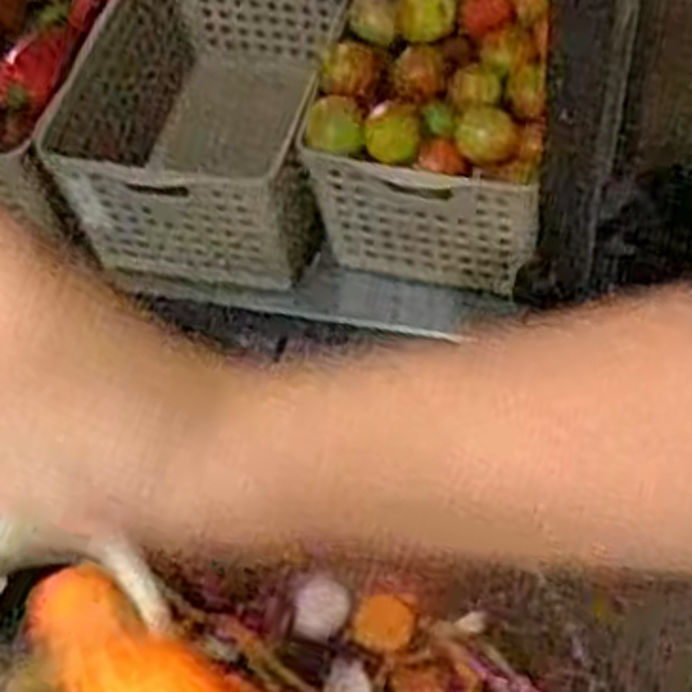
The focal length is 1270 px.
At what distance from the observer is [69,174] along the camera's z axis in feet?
3.030

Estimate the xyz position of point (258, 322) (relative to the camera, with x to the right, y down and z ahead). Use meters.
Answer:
(-0.068, -0.019, 1.015)

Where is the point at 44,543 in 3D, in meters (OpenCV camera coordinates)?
(-0.070, 0.046, 0.307)

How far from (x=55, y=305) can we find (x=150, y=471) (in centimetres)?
4.4

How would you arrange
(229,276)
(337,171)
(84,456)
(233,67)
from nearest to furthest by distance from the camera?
(84,456) → (337,171) → (229,276) → (233,67)

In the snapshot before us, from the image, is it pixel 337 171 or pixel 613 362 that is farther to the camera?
pixel 337 171

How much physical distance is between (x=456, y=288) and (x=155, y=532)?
674 mm

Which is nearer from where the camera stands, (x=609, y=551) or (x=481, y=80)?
(x=609, y=551)

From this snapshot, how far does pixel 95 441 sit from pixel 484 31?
712 mm

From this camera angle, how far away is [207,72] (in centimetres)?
113.1

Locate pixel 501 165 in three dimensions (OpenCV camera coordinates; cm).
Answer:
(10.9, -12.6, 87.8)

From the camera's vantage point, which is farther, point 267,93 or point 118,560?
point 267,93

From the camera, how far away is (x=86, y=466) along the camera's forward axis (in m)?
0.302

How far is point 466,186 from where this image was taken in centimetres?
86.5

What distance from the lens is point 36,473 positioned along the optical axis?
0.986 ft

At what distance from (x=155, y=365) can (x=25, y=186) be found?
67.1 centimetres

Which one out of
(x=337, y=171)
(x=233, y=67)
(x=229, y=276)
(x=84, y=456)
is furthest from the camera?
(x=233, y=67)

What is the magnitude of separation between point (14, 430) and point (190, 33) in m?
0.858

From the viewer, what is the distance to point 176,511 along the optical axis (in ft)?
1.013

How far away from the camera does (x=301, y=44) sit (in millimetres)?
1085

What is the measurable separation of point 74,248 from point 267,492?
2.336 ft

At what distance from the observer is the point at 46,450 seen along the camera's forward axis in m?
0.300

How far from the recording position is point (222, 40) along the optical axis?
3.617 feet
